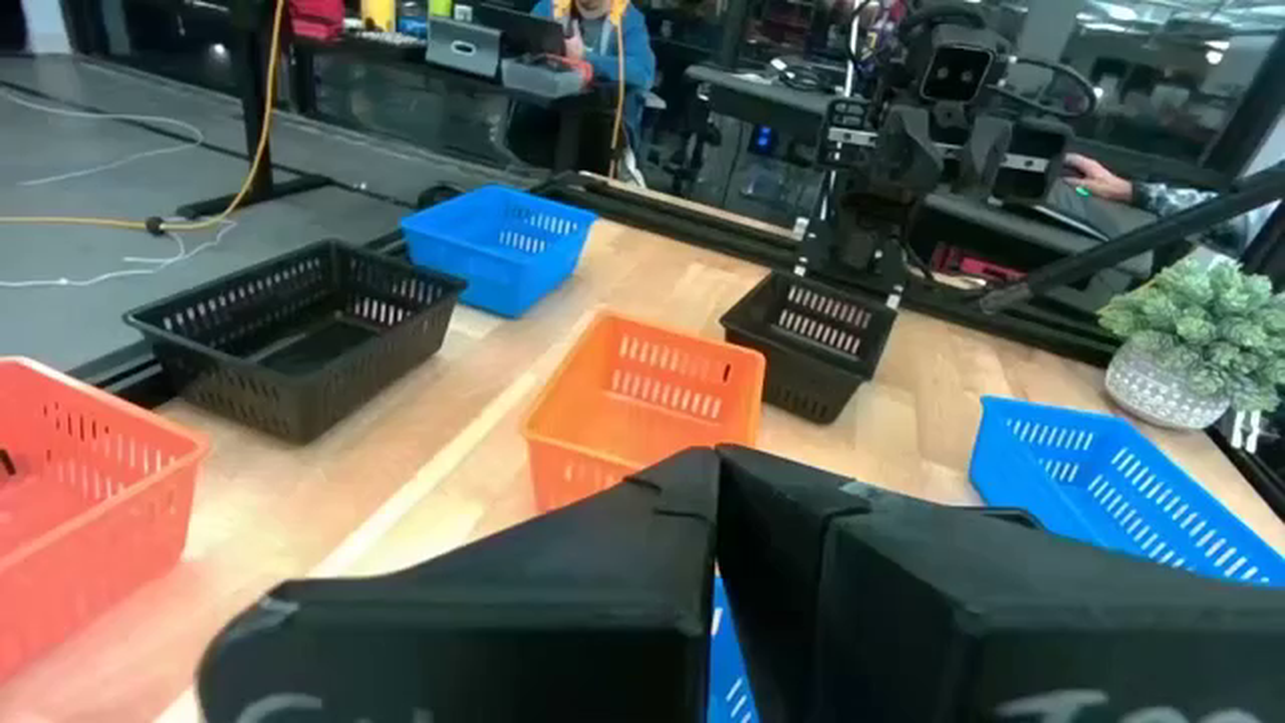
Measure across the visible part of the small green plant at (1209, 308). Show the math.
Physical size ~ 10.1 cm
Endpoints: (1183, 374), (1227, 264)
Size in pixels = sqrt((1227 - 1183)**2 + (374 - 264)**2) = 118 px
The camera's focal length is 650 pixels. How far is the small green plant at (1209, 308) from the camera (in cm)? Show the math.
Depth = focal length * physical size / size in pixels = 650 * 10.1 / 118 = 55.6 cm
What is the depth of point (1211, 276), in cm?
54.3
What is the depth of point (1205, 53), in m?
2.099
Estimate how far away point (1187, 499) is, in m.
0.411
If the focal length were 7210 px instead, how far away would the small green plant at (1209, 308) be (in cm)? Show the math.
Depth = focal length * physical size / size in pixels = 7210 * 10.1 / 118 = 617.1 cm
